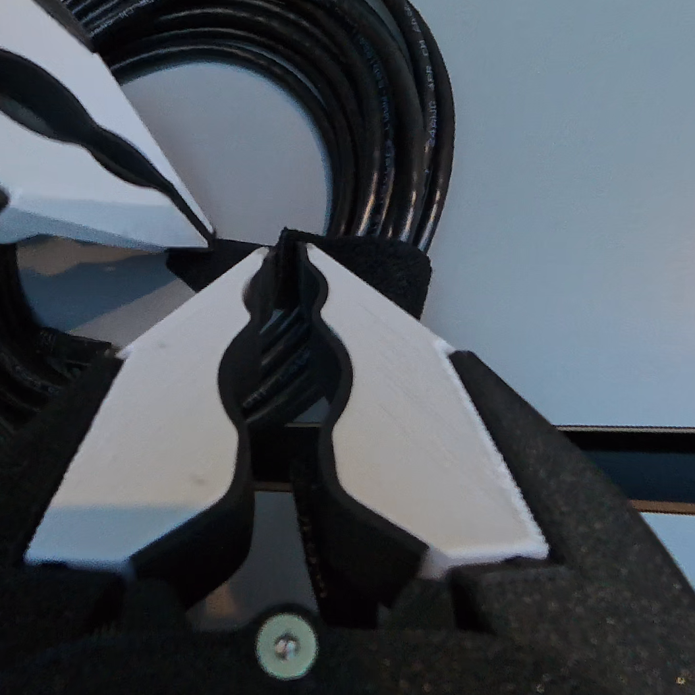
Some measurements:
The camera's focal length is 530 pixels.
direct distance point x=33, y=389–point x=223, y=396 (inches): 4.7
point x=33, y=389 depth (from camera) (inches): 6.7
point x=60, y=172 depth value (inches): 5.0
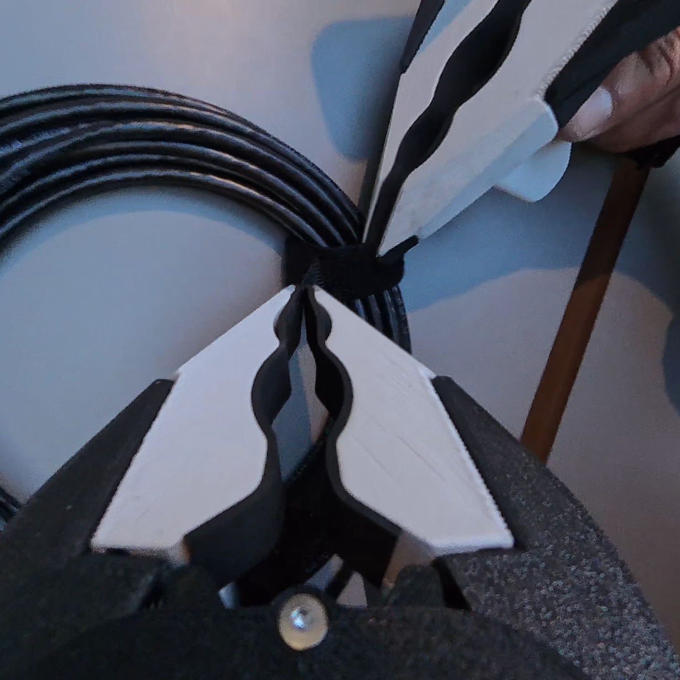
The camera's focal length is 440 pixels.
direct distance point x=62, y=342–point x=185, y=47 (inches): 4.8
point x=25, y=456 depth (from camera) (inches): 6.2
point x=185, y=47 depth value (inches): 6.5
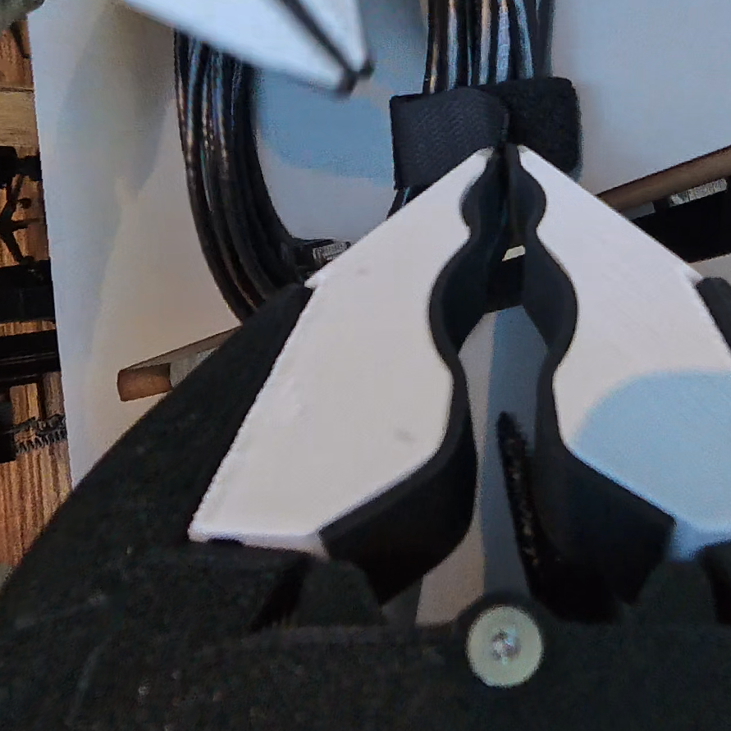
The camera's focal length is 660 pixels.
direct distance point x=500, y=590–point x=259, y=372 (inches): 5.2
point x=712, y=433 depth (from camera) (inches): 2.7
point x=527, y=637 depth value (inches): 2.2
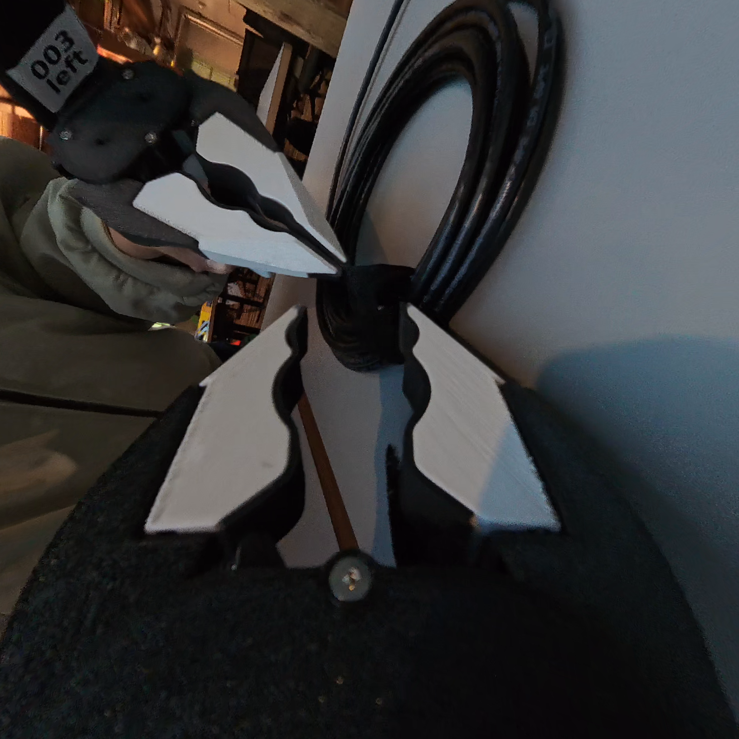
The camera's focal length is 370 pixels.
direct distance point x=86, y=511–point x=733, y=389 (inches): 4.9
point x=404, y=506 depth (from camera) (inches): 3.2
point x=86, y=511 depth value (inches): 2.5
